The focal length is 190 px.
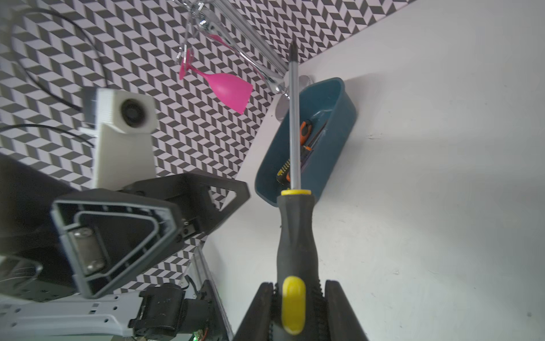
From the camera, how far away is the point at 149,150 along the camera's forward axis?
195mm

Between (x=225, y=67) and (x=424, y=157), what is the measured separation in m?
0.611

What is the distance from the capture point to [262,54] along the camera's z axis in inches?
27.59

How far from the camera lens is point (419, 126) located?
242 millimetres

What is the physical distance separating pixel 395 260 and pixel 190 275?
1.912 feet

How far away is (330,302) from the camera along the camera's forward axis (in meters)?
0.066

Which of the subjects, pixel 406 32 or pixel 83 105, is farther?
pixel 406 32

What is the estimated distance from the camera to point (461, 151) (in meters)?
0.196

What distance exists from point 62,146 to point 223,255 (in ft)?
1.500

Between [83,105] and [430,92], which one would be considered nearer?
[83,105]

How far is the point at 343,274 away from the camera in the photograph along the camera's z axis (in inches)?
9.37

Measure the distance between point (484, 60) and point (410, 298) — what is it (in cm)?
27.3

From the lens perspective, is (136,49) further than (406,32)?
Yes

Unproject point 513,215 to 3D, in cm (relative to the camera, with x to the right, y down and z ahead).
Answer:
(20.6, 3.5, 14.8)

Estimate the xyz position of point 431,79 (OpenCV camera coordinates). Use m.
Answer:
(0.224, -0.119, 0.259)

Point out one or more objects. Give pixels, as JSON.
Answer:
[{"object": "screwdriver", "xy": [296, 225]}]

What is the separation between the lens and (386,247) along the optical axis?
0.214 meters

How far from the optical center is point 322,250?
277mm
